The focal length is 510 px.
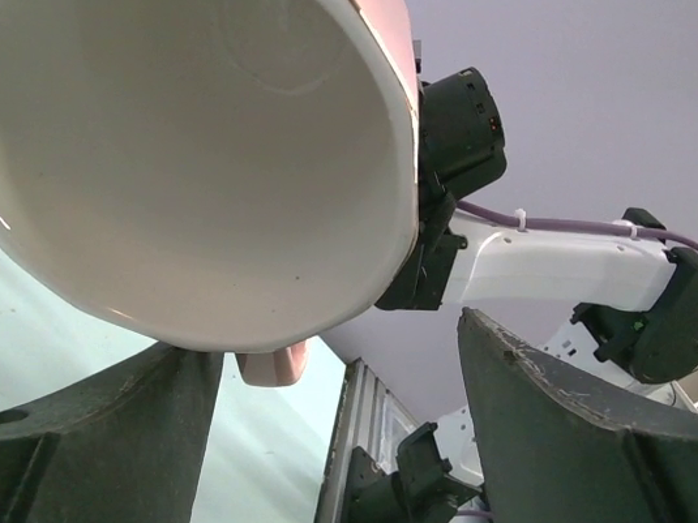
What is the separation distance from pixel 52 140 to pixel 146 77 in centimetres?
2.7

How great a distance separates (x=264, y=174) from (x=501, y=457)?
0.085 m

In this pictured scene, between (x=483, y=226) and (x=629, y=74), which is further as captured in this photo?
(x=629, y=74)

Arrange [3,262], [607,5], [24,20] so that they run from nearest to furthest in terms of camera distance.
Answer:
[24,20], [3,262], [607,5]

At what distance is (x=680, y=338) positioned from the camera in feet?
1.370

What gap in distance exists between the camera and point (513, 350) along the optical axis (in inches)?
4.26

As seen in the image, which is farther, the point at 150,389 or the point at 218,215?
the point at 218,215

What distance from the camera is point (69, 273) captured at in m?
0.090

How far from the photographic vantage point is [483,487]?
546 mm

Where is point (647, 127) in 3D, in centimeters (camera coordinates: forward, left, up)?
(68.5, -40.4, 18.2)

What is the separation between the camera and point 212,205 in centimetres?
11.7

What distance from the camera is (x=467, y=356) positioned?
136 millimetres

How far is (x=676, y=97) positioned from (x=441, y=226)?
0.531m

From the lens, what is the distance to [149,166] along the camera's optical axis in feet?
0.360

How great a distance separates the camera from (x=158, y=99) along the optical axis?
0.112 meters

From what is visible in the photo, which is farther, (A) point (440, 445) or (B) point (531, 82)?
(B) point (531, 82)

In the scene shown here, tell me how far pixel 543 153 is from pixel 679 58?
0.653 ft

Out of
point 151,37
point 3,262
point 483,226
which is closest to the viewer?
point 151,37

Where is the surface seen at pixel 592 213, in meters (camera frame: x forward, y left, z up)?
(0.731, -0.351, 0.069)

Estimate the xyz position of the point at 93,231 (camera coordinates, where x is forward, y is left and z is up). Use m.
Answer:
(0.096, 0.049, 0.006)

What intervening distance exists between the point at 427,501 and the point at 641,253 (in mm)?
323

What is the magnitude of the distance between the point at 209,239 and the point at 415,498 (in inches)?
19.51

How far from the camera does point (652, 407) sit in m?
0.078
